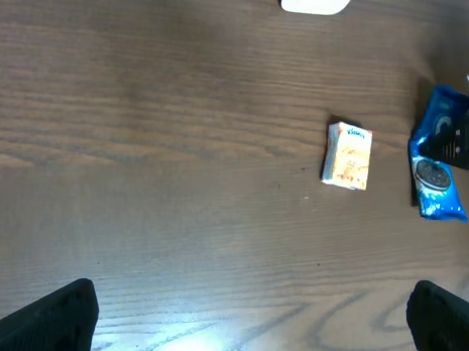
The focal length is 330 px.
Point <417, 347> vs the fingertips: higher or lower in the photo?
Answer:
Lower.
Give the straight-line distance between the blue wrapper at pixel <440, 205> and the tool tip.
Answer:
About 439 millimeters.
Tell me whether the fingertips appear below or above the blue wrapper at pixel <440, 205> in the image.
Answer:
Below.
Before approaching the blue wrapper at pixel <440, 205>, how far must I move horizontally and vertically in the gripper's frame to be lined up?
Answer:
260 millimeters to the right and 153 millimeters down.
